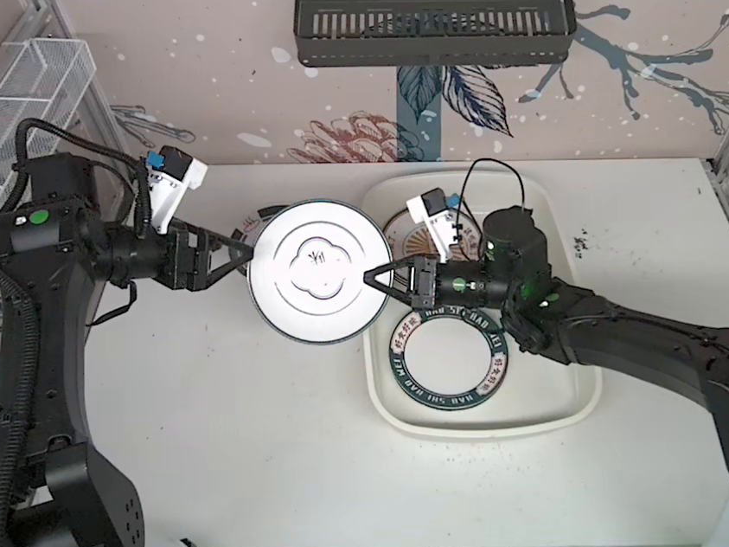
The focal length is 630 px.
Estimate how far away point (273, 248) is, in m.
0.782
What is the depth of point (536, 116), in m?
1.204
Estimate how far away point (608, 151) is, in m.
1.260
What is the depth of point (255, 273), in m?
0.766
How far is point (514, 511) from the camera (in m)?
0.836
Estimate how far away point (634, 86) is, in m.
1.147
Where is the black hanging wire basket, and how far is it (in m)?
(340, 23), 0.955 m
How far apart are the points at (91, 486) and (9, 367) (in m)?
0.114
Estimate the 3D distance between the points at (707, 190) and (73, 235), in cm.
110.3
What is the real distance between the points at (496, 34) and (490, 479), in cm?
70.3
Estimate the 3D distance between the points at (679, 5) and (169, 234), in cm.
87.0
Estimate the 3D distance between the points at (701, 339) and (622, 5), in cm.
67.3
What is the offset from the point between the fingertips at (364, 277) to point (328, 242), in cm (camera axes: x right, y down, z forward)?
-4.6, -4.4, -0.2
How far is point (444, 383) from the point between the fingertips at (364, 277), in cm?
23.7
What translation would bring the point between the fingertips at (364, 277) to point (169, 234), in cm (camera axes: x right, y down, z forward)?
-19.9, -5.7, -13.8
